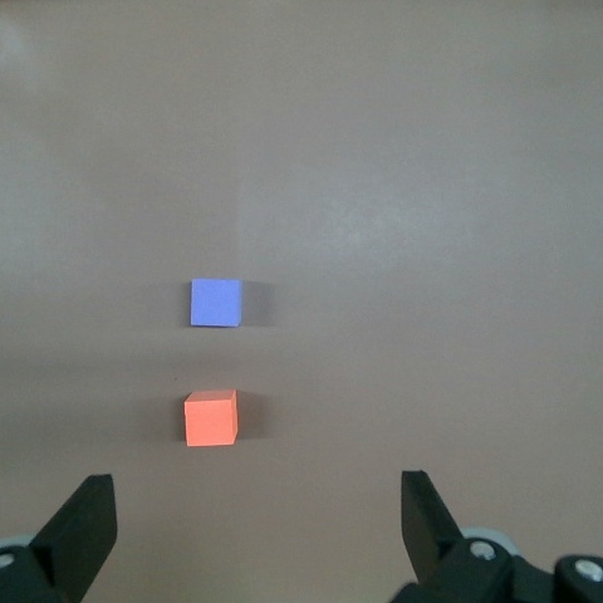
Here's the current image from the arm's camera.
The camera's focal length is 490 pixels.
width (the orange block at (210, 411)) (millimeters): 67
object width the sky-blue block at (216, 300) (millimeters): 65
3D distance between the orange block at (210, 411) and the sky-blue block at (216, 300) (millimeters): 147
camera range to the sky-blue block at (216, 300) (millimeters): 632
